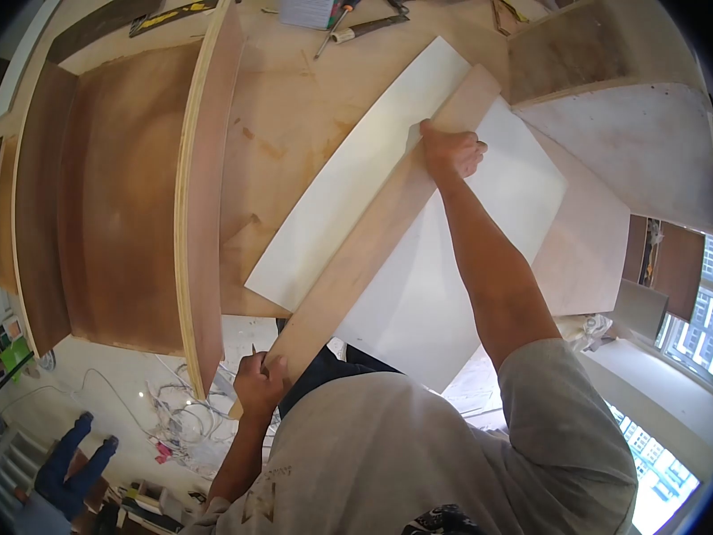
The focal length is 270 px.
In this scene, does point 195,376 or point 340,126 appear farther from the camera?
point 340,126

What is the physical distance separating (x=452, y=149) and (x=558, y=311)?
627mm

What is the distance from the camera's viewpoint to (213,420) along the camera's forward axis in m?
1.285

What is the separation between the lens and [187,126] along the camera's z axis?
9.52 inches

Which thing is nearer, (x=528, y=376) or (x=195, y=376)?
(x=528, y=376)

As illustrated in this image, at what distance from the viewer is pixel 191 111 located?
237 mm

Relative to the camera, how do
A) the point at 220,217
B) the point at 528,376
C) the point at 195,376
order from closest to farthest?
the point at 528,376 → the point at 195,376 → the point at 220,217

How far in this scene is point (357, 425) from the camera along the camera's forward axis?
0.285 meters

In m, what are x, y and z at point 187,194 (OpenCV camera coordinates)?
(-0.192, -0.085, 0.262)

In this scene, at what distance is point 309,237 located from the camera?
0.451 m

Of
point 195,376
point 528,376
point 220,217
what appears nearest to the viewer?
point 528,376

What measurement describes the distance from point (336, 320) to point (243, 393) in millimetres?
219

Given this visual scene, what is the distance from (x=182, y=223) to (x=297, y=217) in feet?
0.666

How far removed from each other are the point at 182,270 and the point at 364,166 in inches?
12.82

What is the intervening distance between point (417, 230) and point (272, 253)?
0.260 m

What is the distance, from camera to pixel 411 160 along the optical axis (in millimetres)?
459

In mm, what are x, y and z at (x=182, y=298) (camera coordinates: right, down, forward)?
(-212, 37, 284)

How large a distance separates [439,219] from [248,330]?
3.867 feet

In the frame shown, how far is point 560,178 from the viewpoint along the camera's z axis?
1.822 ft

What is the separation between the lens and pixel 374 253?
1.595 ft

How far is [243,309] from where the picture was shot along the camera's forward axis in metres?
0.459

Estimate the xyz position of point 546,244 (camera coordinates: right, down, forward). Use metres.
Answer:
(0.488, -0.062, 0.577)

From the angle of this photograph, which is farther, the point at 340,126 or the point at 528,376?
the point at 340,126
